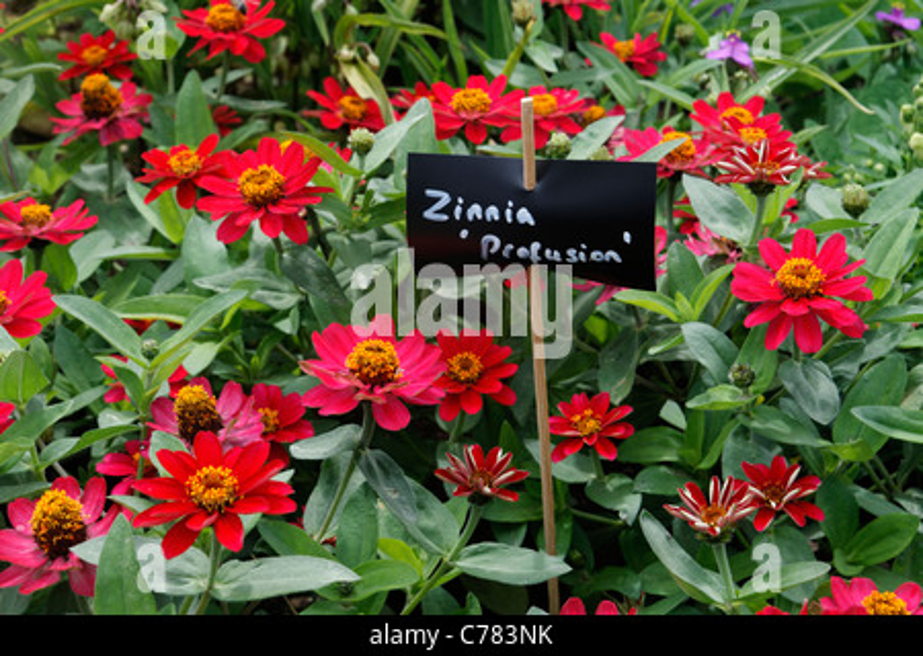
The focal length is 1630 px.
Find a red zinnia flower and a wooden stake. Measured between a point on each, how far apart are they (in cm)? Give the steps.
Red zinnia flower: at (212, 493), depth ≈ 60.9 cm
Wooden stake: at (538, 361), depth ≈ 70.0 cm
Gap across the image ≈ 13.5 cm
Depth gap = 70.0 − 60.9 = 9.1 cm
Distance = √(gap across the image² + depth gap²) = √(13.5² + 9.1²) = 16.3 cm
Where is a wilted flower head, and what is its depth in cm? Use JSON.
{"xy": [714, 507], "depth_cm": 66.5}
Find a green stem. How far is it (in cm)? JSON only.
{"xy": [349, 468], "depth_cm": 68.1}
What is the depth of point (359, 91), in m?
0.958
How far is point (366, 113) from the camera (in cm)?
93.4
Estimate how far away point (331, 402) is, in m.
0.665
